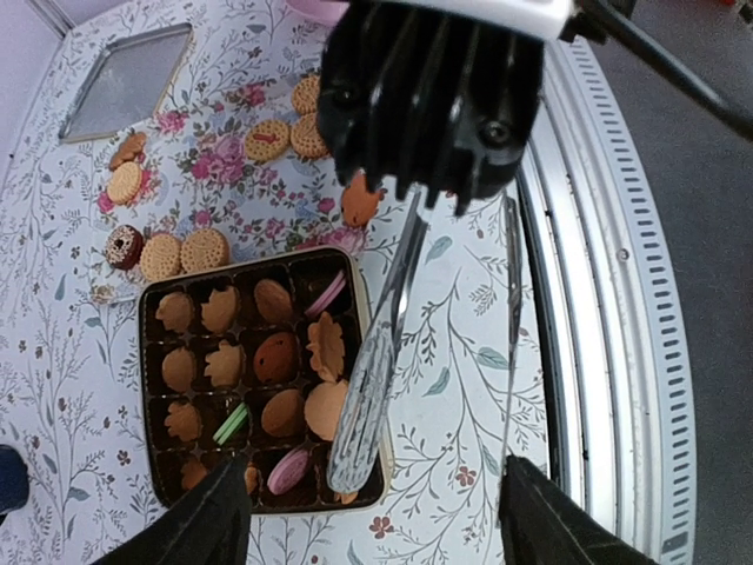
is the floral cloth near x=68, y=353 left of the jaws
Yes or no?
yes
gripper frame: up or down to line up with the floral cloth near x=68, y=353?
down
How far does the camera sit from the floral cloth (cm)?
34.2
